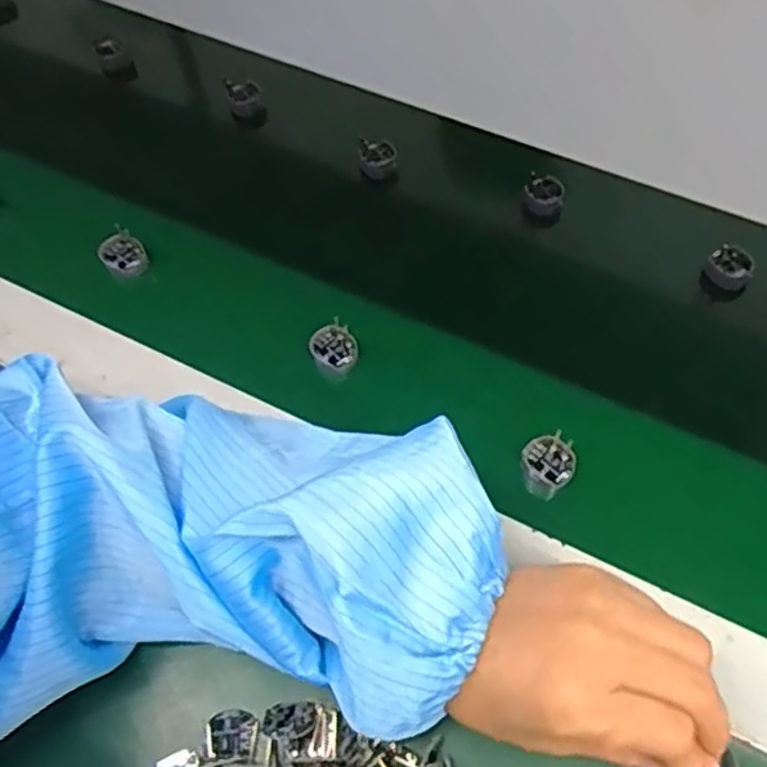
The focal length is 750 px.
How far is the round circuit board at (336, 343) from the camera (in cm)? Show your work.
Opposite edges: (318, 328), (351, 369)
Actual span ≈ 3.2 cm
Span in pixels = sqrt((351 - 318)^2 + (369 - 328)^2) = 53 px
Distance from the camera = focal length * actual span / span in pixels = 750 * 3.2 / 53 = 45.3 cm
